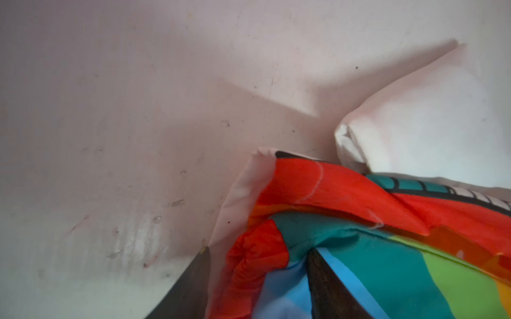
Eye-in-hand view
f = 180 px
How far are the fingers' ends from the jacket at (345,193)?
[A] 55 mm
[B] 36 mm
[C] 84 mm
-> A
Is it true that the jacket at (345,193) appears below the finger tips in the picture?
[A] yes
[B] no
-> B
